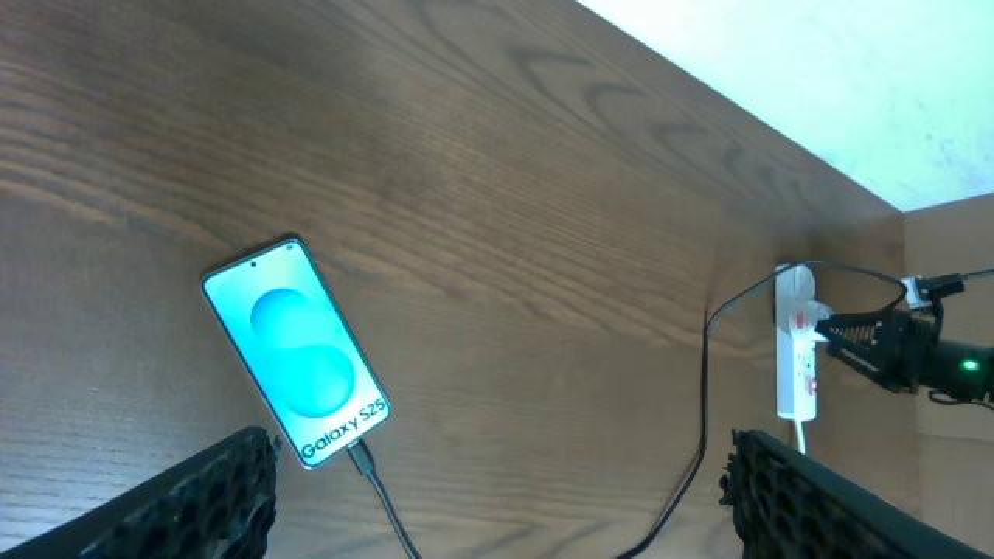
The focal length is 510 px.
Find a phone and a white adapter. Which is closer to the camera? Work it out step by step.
Phone: pixel (267, 294), depth ≈ 33.4 cm
White adapter: pixel (799, 311), depth ≈ 64.0 cm
Compare the depths: 33.4 < 64.0
Closer: phone
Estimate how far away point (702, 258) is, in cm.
60.9
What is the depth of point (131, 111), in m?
0.313
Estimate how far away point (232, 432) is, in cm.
32.2
